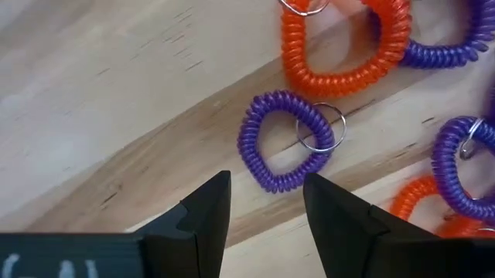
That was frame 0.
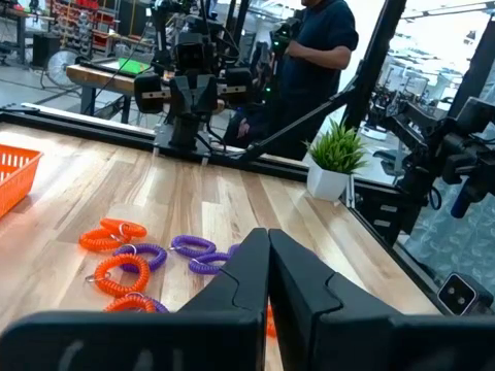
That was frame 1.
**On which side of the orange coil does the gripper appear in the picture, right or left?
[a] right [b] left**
[a]

